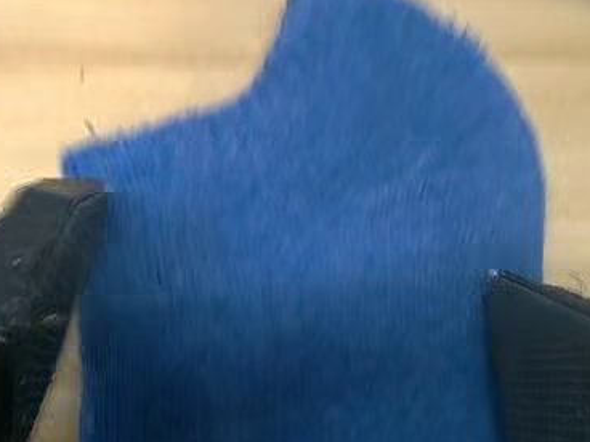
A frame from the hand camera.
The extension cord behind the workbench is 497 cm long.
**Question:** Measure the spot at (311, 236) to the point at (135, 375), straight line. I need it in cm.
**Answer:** 3.6

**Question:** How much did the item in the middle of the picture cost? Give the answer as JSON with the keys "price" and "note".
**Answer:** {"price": null, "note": "The price can't be told from the photo."}

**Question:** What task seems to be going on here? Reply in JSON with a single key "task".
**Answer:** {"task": "handling or picking up a piece of blue fabric with a gripper"}

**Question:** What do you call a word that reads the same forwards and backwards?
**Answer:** A word that reads the same in both directions is called a palindrome.

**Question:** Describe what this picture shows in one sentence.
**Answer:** A fuzzy blue piece of fabric with a curved edge lies on a light wooden surface, with a dark gripper finger on each side.

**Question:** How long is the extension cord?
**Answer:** The extension cord is 497 cm long.

